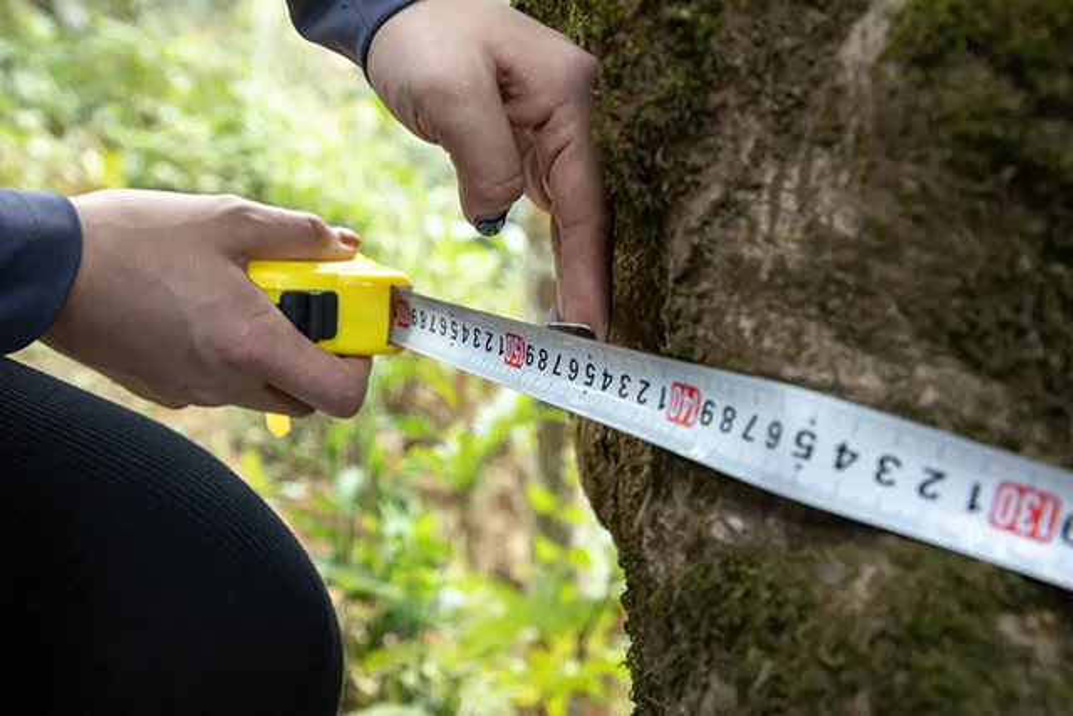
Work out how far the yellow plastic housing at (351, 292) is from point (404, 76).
Approx. 3.7 in.
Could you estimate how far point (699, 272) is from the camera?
Approx. 19.6 in.
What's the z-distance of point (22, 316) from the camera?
Approx. 22.0 in.
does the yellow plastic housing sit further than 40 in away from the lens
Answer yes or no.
No.
